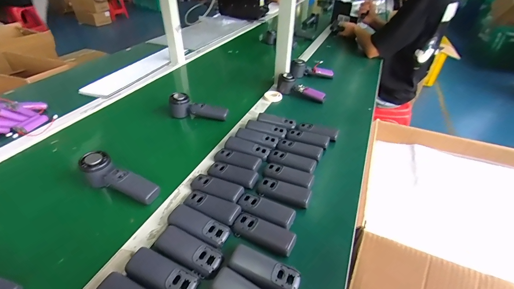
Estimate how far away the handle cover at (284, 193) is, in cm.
50.6
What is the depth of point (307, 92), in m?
0.807
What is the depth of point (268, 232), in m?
0.425
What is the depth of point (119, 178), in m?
0.492
